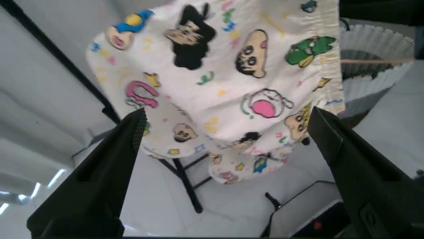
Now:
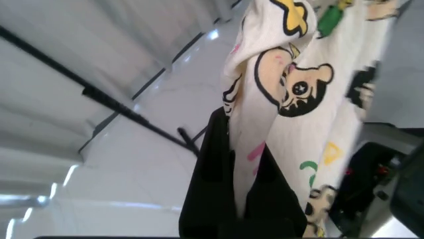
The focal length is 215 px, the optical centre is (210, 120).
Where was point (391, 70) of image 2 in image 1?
[371, 140]
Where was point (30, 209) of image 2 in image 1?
[7, 204]
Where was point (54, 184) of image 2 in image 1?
[38, 184]
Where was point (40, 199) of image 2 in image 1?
[20, 196]
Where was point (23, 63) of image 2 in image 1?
[50, 69]
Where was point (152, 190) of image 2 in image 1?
[134, 209]
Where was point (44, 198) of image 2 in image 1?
[25, 196]
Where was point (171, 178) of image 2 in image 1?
[155, 200]
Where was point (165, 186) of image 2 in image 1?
[148, 208]
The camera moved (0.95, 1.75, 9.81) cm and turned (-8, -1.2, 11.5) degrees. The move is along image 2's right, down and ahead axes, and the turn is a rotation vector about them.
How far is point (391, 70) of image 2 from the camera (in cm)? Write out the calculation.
Match in image 1: (371, 140)
Lens distortion: small
Without the rotation = (371, 140) rotated by (8, 1.2, -11.5) degrees = (377, 76)
Parallax in x = 377 - 391 = -14 px
Pixels from centre = 377 - 210 = 167 px
Depth = (focal length * move right - pixels from centre * move ahead) / parallax = (215 * 0.95 - 167 * 9.81) / (-14) = (204.25 - 1638.27) / (-14) = -1434.02 / (-14) = 102.4 cm
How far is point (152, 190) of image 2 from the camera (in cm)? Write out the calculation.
Match in image 1: (134, 209)
Lens distortion: small
Without the rotation = (134, 209) rotated by (8, 1.2, -11.5) degrees = (158, 187)
Parallax in x = 158 - 152 = 6 px, too small to triangulate
Estimated depth: about 125.5 cm
